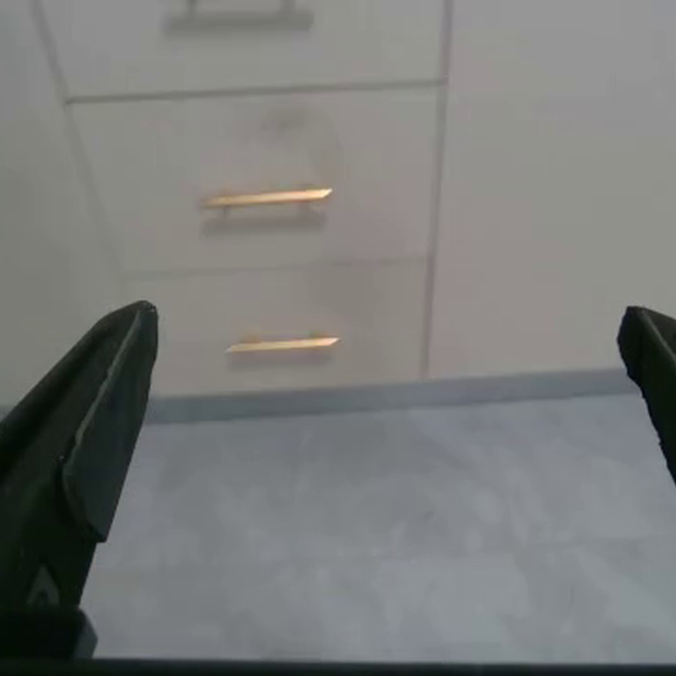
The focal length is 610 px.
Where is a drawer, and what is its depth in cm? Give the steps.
Position in the image: (173, 151)
Edges: (98, 188), (433, 174)
Size in pixels = sqrt((433 - 98)^2 + (188 - 174)^2) = 335 px
Real size ≈ 39.1 cm
Distance from the camera = focal length * real size / size in pixels = 610 * 39.1 / 335 = 71.2 cm
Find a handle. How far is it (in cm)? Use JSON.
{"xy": [307, 196], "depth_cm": 71.8}
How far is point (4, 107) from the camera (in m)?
0.638
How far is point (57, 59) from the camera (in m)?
0.612
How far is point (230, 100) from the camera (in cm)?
65.3
